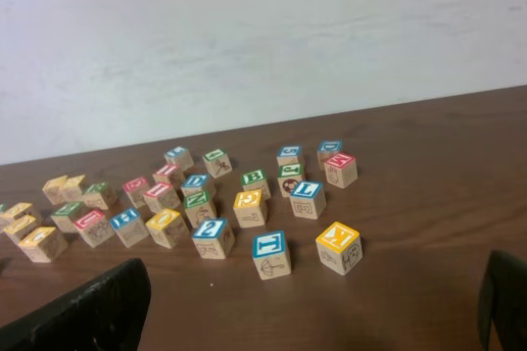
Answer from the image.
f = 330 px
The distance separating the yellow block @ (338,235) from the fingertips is 210 mm.
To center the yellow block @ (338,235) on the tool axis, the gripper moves 25 mm to the right and 111 mm down.
